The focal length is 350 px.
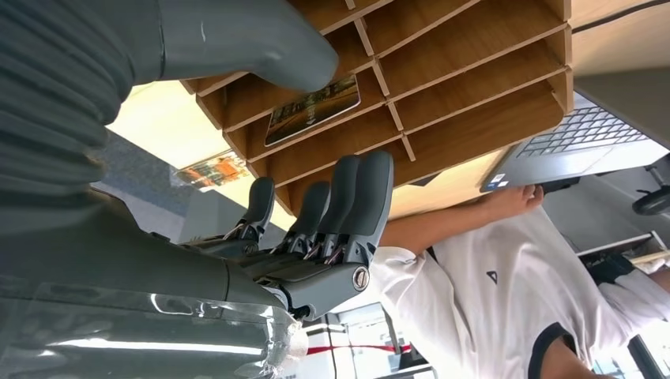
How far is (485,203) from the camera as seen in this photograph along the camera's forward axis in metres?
0.707

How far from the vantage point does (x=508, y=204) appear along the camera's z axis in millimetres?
698

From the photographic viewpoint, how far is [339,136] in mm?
258

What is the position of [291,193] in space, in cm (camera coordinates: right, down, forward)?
(-3.7, 0.5, 30.2)

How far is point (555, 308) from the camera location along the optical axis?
26.90 inches

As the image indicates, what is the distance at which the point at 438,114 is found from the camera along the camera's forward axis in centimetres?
23.2

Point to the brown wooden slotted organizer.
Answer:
[474,64]

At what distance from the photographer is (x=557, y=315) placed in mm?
679

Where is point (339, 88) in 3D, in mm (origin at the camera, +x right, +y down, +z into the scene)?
(3, -58, 204)

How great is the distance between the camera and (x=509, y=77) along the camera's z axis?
22.2cm

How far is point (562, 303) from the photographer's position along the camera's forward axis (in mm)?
687
